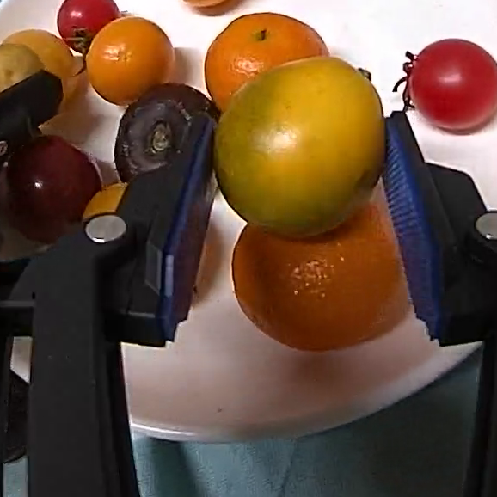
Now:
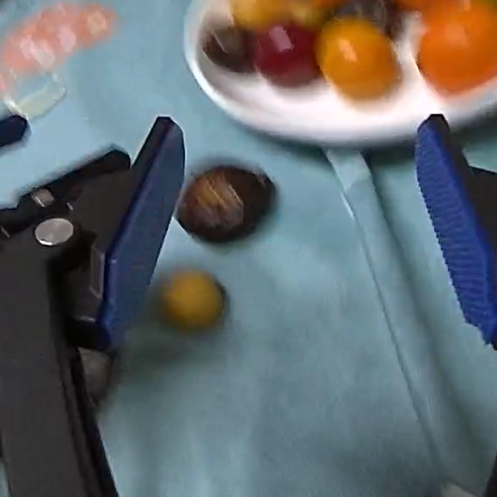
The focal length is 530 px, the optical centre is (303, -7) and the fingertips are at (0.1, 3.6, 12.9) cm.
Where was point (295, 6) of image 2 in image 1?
[78, 77]
